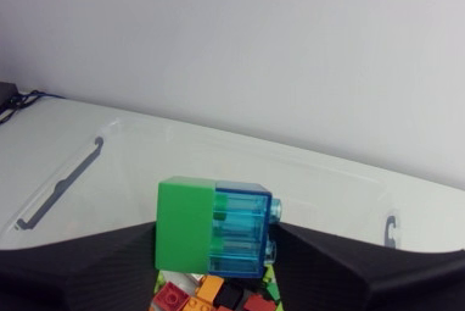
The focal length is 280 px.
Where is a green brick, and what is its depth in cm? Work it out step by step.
Position in the image: (185, 227)
Endpoints: (158, 222), (211, 227)
Apparent size = sqrt((211 - 158)^2 + (227 - 222)^2) = 53 px
Physical size ≈ 2.1 cm
Depth = focal length * physical size / apparent size = 280 * 2.1 / 53 = 11.1 cm
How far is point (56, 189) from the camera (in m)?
0.21
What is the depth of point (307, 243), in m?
0.08
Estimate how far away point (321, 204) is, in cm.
23.1
